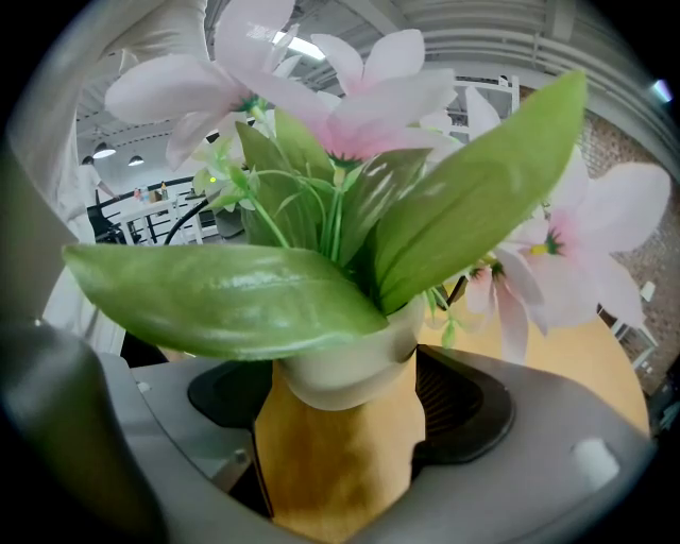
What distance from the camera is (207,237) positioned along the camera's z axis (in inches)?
81.51

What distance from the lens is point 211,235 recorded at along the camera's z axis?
213.4 centimetres

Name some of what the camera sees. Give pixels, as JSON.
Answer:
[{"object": "white pot", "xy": [345, 360]}]
